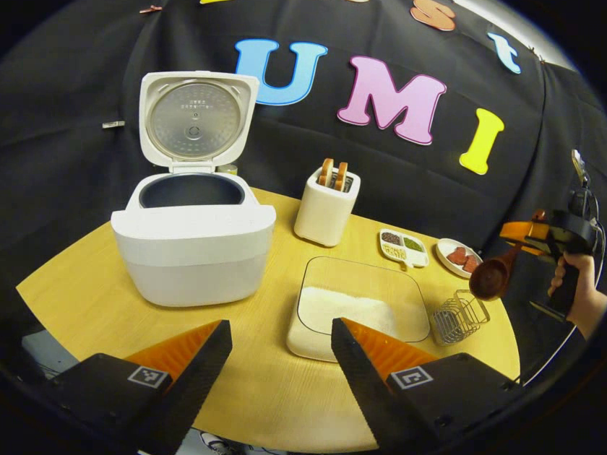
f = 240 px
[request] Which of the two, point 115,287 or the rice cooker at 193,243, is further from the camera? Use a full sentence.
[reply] Comparing how far point 115,287 and the rice cooker at 193,243 are from the camera, the farther is point 115,287.
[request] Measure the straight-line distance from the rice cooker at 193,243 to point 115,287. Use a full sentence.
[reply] The distance of the rice cooker at 193,243 from point 115,287 is about 26.2 centimeters.
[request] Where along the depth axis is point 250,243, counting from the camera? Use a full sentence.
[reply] From where the picture was taken, point 250,243 is about 28.5 centimeters away.
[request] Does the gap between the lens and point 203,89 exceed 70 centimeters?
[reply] no
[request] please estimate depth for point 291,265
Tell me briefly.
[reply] Point 291,265 is at a depth of 50.6 centimeters.
